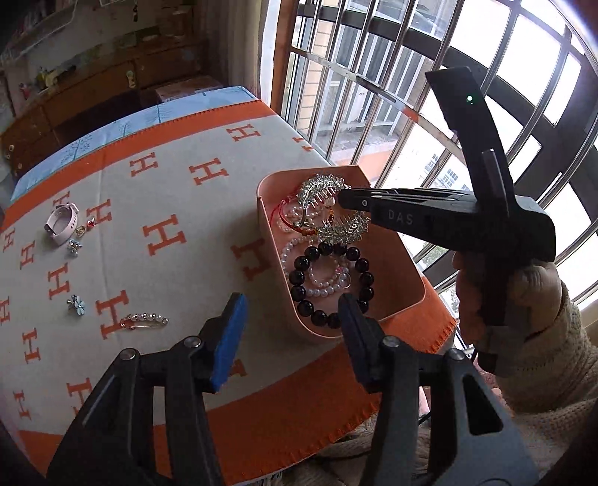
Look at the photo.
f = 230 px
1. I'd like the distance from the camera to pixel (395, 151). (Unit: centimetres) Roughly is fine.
55 centimetres
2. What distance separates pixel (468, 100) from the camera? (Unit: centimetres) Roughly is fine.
8 centimetres
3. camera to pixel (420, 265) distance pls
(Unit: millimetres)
653 millimetres
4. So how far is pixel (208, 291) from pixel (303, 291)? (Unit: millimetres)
93 millimetres
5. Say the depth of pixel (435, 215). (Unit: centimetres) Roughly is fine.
10 centimetres
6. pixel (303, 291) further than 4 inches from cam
Yes
